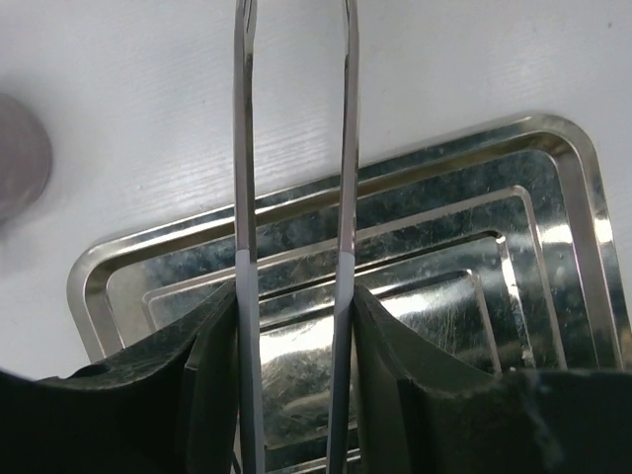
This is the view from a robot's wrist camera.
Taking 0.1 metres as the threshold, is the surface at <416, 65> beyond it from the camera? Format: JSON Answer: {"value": true}
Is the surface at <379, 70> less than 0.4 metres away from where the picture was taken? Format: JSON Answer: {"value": true}
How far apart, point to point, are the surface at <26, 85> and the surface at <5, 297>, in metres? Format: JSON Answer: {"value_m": 0.142}
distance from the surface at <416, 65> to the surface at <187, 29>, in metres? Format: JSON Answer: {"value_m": 0.144}
